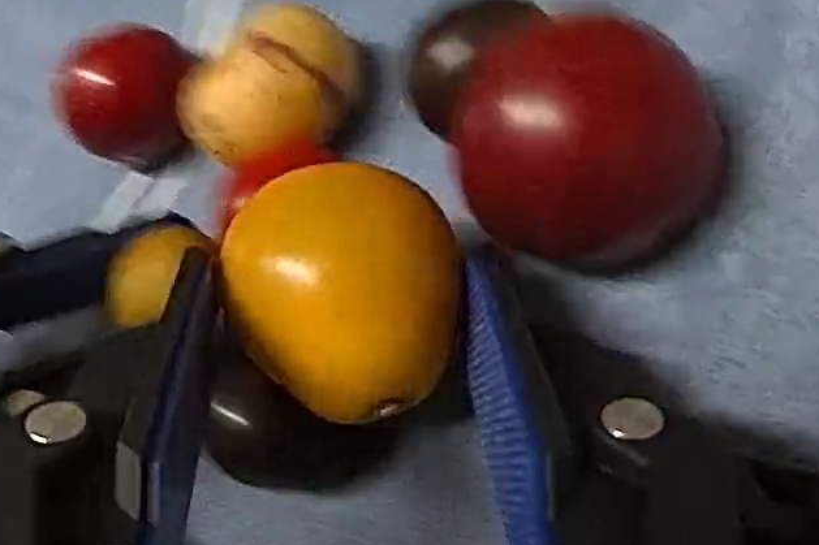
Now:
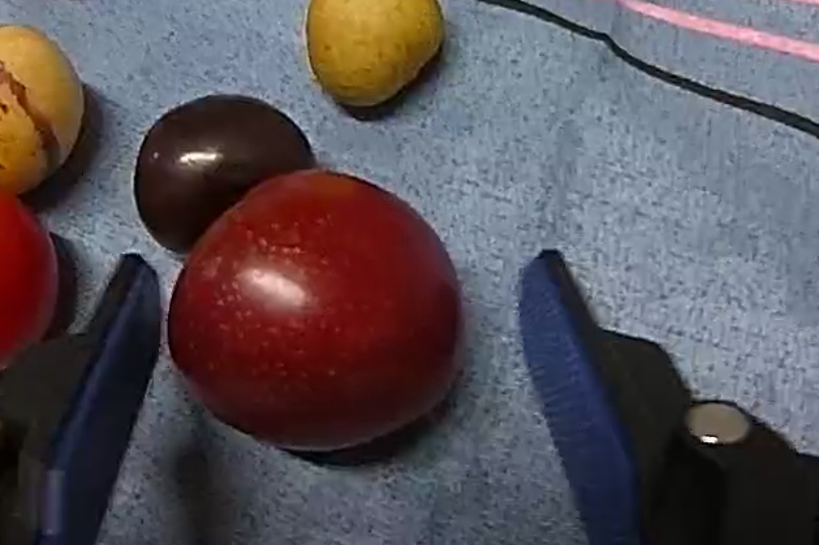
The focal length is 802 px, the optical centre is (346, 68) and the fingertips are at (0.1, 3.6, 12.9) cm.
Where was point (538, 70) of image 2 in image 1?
out of view
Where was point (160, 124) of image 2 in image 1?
[418, 41]
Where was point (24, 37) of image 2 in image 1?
[280, 9]
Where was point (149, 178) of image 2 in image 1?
[421, 90]
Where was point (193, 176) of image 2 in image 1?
[453, 70]
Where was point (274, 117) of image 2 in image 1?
[514, 4]
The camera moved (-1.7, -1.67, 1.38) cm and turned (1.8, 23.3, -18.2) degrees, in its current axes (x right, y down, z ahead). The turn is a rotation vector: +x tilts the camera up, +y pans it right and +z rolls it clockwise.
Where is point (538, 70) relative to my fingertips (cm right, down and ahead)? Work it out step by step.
Same point in image 1: out of view, so can't triangulate
Depth: about 15.0 cm
Right of the camera = (x - centre x) * depth / focal length = (538 - 346) * 15.0 / 802 = 3.6 cm
Down from the camera = (y - centre y) * depth / focal length = (70 - 68) * 15.0 / 802 = 0.0 cm
From the fingertips = (right, down, depth) - fingertips = (3.6, 0.0, 15.0) - (0.1, 3.6, 12.9) = (3.5, -3.6, 2.1) cm
If I closed now, would that point be between the fingertips? no
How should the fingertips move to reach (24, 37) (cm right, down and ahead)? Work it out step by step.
Same point in image 1: (280, 9)
Lens distortion: noticeable, but triangulation still works here
With the camera's turn undone = (280, 9) rotated by (-1.8, -23.3, 18.2) degrees = (-52, -47)
Shift in y = -47 - 37 = -84 px
Pixels from centre = -47 - 68 = -115 px
Depth = (focal length * move down - pixels from centre * move ahead) / shift = (802 * (-1.67) - (-115) * 1.38) / (-84) = (-1339.34 - (-158.7)) / (-84) = -1180.64 / (-84) = 14.1 cm
Right of the camera: about -6.0 cm
Down from the camera: about -0.6 cm
From the fingertips = (right, down, depth) - fingertips = (-6.0, -0.6, 14.1) - (0.1, 3.6, 12.9) = (-6.1, -4.2, 1.2) cm
If I closed now, would that point be between the fingertips? no
